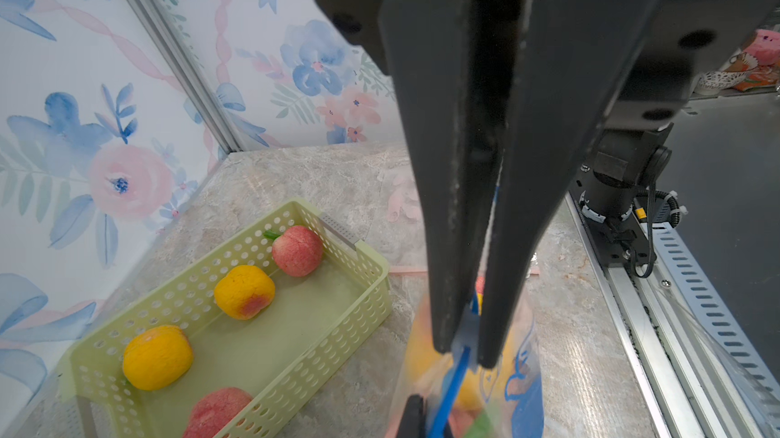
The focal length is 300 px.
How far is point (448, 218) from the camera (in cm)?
6.8
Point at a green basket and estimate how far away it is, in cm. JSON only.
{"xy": [276, 355], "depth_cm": 37.3}
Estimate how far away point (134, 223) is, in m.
0.524
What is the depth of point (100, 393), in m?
0.304
